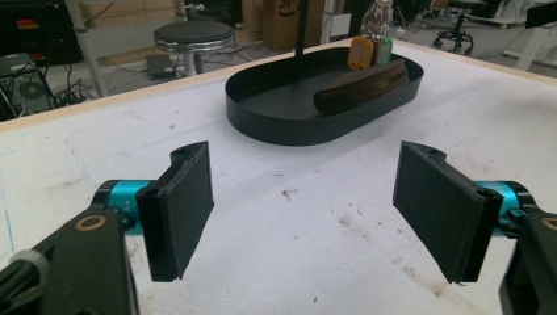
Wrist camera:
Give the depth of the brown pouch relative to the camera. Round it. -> 0.31 metres
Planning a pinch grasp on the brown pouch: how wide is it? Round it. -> 0.03 metres
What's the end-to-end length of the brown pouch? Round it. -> 0.11 metres
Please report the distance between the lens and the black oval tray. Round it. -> 0.37 metres
